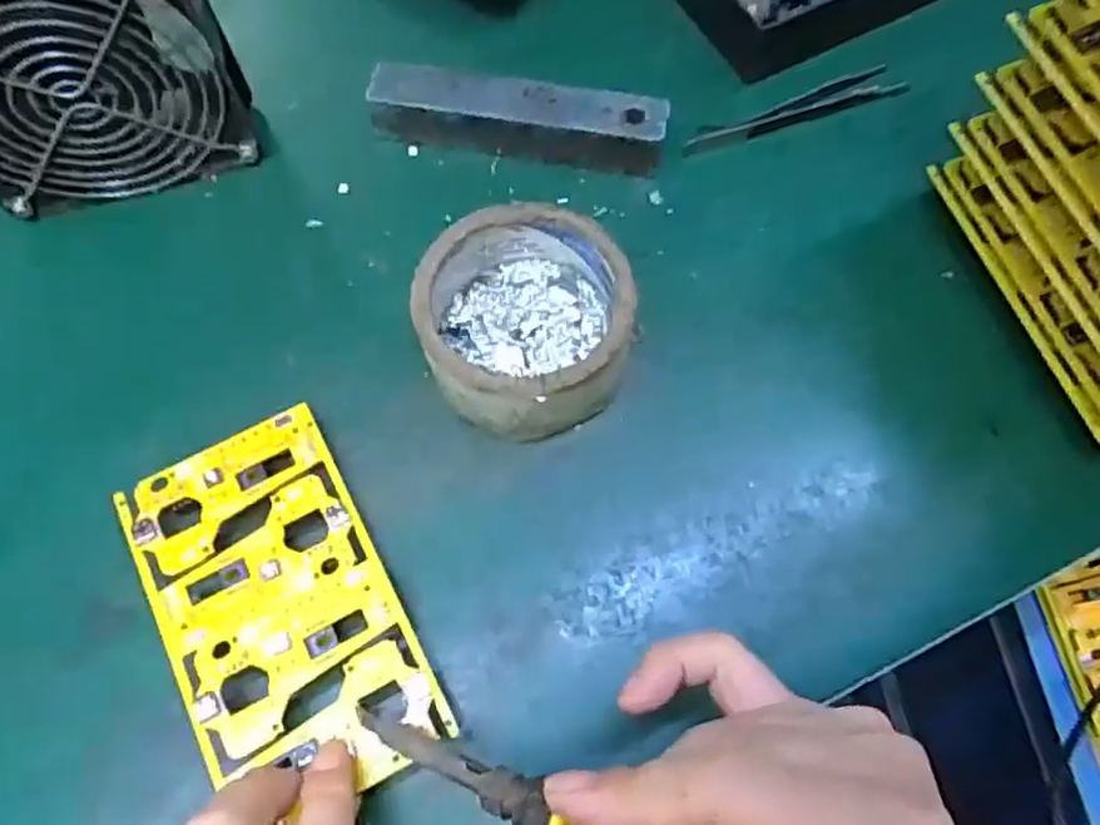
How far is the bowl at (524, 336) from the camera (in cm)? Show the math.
Edges: (523, 203), (523, 441)
True size parallel to the image plane ≈ 9.8 cm
Size in pixels = 441 − 203 = 238 px
Focal length ≈ 800 px
Distance from the camera = focal length × true size / size in pixels = 800 × 9.8 / 238 = 32.9 cm
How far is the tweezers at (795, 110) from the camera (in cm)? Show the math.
Edges: (683, 149), (905, 81)
True size parallel to the image plane ≈ 11.3 cm
Size in pixels = √((905 − 683)² + (149 − 81)²) = 232 px
Distance from the camera = focal length × true size / size in pixels = 800 × 11.3 / 232 = 39.0 cm
